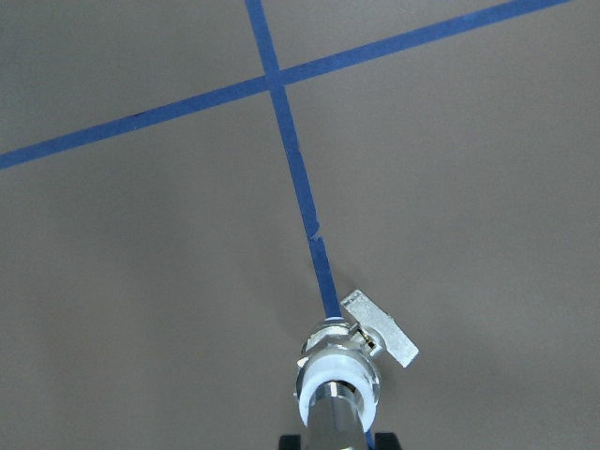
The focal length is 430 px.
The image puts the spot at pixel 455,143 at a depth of twenty-seven centimetres.
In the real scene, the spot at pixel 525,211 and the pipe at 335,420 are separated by eighteen centimetres, point to point.
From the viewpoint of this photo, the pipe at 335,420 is sixteen centimetres away.
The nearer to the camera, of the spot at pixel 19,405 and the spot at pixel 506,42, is the spot at pixel 506,42.
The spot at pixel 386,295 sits twenty-eight centimetres from the camera.
